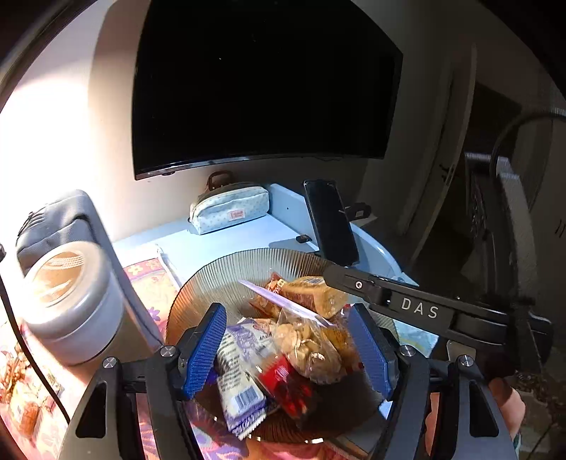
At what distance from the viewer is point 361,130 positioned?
0.636 meters

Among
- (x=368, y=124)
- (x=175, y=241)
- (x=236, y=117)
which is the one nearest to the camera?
(x=236, y=117)

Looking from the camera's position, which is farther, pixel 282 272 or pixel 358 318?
pixel 282 272

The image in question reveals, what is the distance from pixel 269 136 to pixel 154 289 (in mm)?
377

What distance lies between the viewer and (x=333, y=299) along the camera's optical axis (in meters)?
0.253

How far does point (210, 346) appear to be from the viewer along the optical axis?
0.092 meters

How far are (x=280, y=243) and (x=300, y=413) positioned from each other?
35.6 centimetres

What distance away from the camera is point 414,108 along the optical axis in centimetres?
96.5

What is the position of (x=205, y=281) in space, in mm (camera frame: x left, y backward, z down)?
(105, -275, 41)

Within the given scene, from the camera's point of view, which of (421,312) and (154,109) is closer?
(421,312)

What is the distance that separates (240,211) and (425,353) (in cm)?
46.6

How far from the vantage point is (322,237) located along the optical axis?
13.90 inches

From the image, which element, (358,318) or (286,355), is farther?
(286,355)

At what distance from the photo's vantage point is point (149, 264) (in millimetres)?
342

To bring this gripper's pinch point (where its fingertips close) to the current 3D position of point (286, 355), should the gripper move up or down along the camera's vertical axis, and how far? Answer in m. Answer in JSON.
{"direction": "down", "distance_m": 0.064}

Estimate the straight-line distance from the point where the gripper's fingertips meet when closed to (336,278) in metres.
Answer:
0.058

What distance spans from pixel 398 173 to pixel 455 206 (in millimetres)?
643

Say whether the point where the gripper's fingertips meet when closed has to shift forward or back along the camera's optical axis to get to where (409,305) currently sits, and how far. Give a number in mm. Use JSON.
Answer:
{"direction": "back", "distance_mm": 38}

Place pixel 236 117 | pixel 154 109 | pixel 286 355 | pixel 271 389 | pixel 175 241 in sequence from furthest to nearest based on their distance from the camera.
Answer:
pixel 175 241 > pixel 236 117 > pixel 154 109 > pixel 286 355 > pixel 271 389

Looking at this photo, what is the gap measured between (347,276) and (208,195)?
0.380m

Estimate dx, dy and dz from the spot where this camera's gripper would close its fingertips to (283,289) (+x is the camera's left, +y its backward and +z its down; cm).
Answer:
(0.0, -16.3, 1.8)

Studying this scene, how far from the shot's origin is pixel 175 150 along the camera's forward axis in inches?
12.19

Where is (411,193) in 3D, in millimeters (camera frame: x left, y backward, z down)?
(-1208, -1773, -546)

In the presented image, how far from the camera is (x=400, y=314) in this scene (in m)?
0.095

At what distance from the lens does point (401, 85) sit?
2.465 feet

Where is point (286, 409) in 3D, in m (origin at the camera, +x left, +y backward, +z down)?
(-0.002, -0.155, 0.141)

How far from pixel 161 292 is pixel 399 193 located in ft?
5.874
